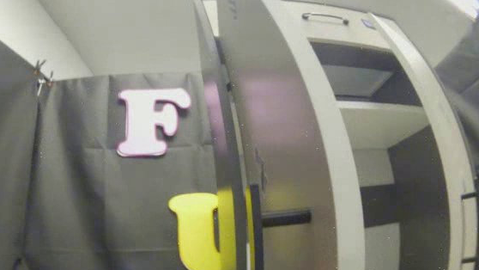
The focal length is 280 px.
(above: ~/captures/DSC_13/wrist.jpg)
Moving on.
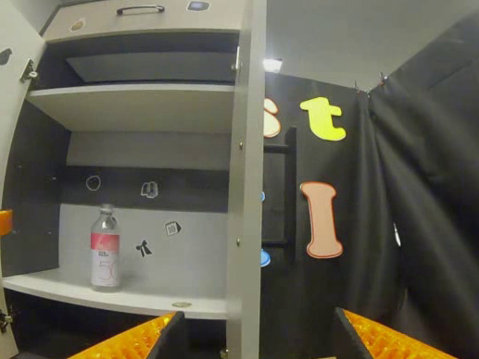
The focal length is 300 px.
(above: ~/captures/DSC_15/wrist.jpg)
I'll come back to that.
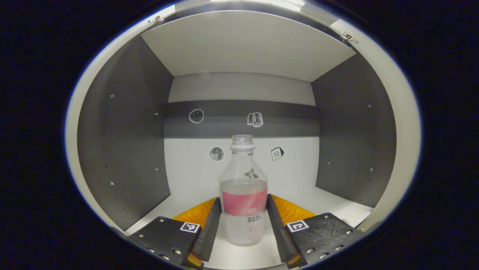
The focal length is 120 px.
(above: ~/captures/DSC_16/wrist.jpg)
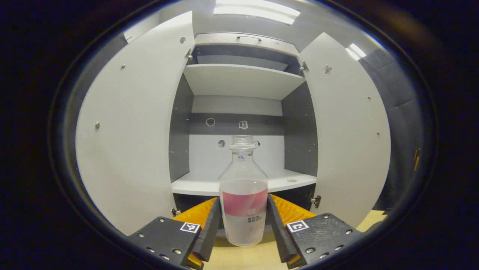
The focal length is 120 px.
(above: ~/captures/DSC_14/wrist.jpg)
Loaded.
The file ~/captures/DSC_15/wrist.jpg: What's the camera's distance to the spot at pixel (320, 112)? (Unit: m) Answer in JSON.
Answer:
{"result_m": 1.235}
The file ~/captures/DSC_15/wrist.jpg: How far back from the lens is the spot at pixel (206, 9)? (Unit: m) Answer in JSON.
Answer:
{"result_m": 0.551}
